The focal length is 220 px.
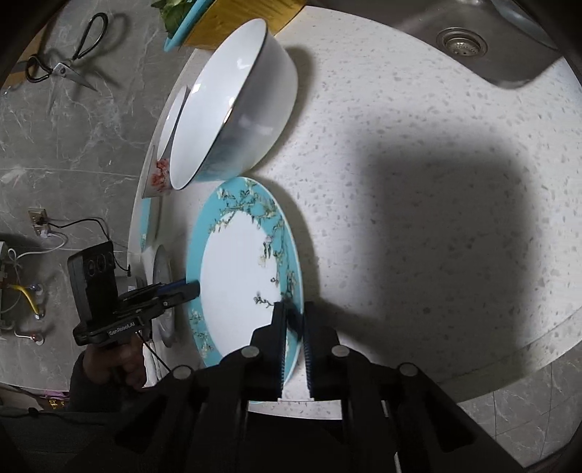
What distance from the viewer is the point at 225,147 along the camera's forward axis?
0.432 ft

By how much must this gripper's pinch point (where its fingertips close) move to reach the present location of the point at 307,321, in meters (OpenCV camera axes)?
(0.007, 0.000, -0.019)

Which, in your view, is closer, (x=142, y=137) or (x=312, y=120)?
(x=312, y=120)

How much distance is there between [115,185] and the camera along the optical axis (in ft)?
1.774

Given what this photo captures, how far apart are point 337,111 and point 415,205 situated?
85 mm

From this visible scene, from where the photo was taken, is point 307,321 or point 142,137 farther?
point 142,137

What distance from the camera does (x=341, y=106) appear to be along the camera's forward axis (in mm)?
126

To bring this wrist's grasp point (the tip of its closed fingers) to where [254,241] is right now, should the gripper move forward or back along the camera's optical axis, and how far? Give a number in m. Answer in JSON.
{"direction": "forward", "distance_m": 0.056}

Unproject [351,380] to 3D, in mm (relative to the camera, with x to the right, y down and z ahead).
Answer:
(20, 44, 65)

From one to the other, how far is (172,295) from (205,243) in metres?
0.079

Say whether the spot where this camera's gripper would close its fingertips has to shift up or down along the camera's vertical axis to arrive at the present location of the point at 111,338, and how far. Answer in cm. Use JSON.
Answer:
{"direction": "down", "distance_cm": 7.4}

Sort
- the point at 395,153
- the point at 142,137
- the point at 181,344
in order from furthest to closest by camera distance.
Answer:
1. the point at 142,137
2. the point at 181,344
3. the point at 395,153

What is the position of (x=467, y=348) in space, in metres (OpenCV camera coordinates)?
(0.080, 0.044, 0.071)

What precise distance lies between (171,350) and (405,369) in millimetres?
508

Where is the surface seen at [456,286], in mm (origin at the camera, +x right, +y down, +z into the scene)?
(73, 16, 79)

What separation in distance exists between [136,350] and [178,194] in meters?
0.278

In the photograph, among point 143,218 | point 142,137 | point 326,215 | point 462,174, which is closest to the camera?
point 462,174

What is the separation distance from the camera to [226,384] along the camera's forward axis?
6.4 cm

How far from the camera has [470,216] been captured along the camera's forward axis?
0.246ft

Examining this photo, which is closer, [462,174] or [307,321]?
[462,174]

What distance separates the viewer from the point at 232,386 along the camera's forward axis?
0.063 meters

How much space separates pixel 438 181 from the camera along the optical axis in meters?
0.086

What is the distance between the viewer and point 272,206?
155mm

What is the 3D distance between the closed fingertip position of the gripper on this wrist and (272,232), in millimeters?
63

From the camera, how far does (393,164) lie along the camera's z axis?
0.337 ft

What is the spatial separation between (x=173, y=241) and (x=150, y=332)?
0.426 meters

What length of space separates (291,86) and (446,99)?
0.104 meters
